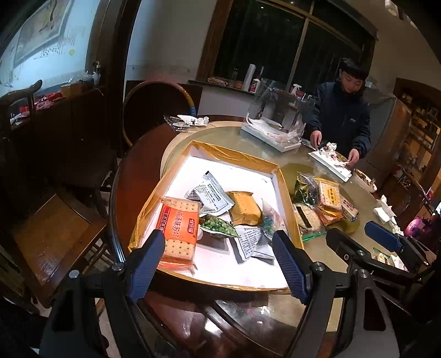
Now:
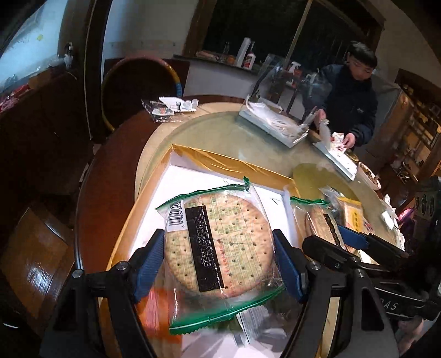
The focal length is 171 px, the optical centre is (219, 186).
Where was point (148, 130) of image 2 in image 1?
[169, 137]
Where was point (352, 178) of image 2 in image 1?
[345, 180]
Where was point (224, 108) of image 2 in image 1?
[230, 124]
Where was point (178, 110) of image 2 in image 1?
[192, 124]
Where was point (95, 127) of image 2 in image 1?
[115, 142]
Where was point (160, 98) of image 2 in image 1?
[178, 115]
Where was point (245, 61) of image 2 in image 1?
[251, 86]
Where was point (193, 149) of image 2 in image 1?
[207, 144]
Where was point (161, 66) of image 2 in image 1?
[177, 89]
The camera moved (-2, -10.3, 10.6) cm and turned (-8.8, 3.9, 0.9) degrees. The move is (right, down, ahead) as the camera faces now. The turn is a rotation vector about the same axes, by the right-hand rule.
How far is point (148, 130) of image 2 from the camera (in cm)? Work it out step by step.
In image 1: (169, 137)
Lens distortion: too large to triangulate
Depth by eye ≈ 40.1 cm
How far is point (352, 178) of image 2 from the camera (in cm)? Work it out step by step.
In image 1: (345, 180)
Lens distortion: too large to triangulate
Depth by eye ≈ 53.9 cm
